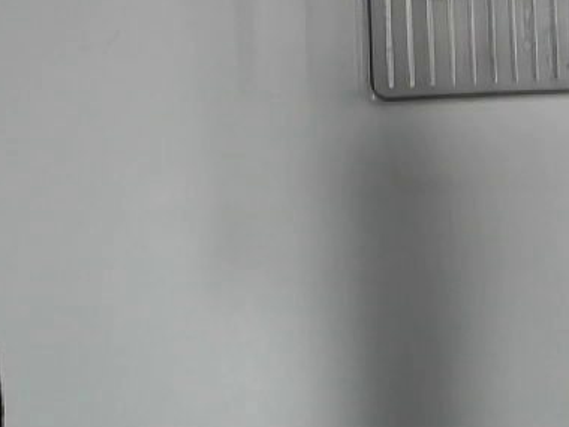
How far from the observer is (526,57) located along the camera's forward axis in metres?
0.395

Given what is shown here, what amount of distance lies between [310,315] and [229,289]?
4.5cm

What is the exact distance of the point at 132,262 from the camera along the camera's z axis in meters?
0.397

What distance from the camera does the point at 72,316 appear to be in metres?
0.396

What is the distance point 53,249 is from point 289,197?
0.129 meters

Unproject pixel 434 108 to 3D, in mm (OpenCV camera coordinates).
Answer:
(81, -57, 396)

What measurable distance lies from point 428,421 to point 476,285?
75mm

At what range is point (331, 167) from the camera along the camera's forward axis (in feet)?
1.300

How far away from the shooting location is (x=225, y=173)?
397 mm

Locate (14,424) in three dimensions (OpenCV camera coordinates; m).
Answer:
(-0.141, 0.110, 0.396)

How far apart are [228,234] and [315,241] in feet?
0.153

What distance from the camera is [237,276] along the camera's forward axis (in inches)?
15.59

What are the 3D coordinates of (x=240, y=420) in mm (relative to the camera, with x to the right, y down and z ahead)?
(-23, 108, 394)

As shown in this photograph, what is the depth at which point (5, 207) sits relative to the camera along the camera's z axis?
397 millimetres

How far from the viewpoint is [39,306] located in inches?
15.62

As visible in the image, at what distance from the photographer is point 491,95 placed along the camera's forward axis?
15.59 inches

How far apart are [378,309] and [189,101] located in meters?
0.151

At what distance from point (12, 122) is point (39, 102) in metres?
0.018
